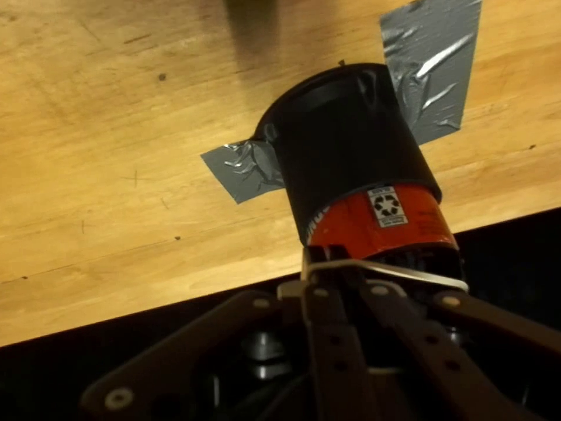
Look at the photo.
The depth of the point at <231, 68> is 8.4 inches.
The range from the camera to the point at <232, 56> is 8.1 inches.
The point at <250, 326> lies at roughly 4.2 inches from the camera.
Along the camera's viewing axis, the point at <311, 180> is 8.9 inches out.
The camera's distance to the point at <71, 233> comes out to 12.0 inches.
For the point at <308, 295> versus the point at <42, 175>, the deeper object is the point at <42, 175>.
